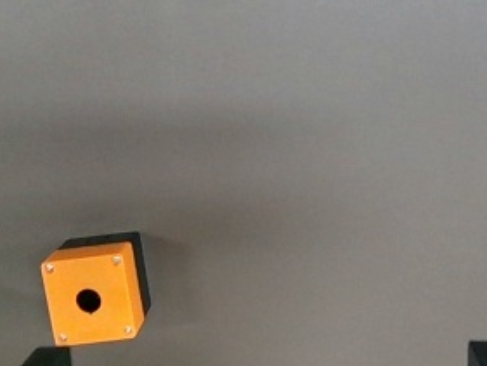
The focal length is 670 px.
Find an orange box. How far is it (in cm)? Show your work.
Pixel: (94, 280)
Opposite edges: (90, 238), (102, 340)
Apparent size = √((102 − 90)² + (340 − 238)²) = 103 px
Real size ≈ 9.1 cm
Distance = focal length × real size / apparent size = 670 × 9.1 / 103 = 59.2 cm
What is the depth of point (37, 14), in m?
0.605
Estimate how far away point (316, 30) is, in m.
0.611
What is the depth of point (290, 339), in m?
0.653
